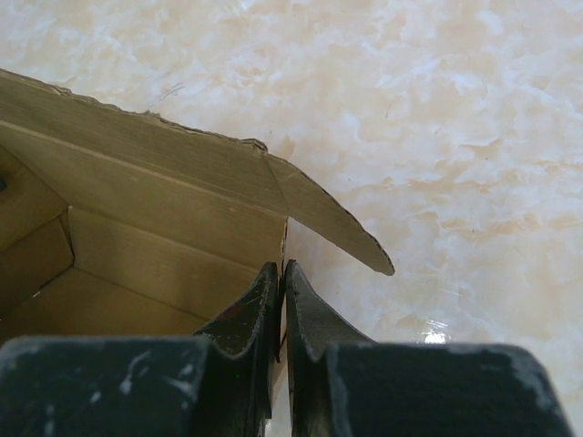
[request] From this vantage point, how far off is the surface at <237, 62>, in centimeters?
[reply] Roughly 29 centimeters.
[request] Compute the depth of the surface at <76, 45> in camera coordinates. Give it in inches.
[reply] Roughly 13 inches.
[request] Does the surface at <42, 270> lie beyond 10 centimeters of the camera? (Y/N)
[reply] Y.
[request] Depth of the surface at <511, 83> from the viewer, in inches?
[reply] Roughly 10 inches.
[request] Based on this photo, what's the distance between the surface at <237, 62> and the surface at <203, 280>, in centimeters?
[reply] Roughly 18 centimeters.
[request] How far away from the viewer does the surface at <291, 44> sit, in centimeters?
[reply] Roughly 29 centimeters.
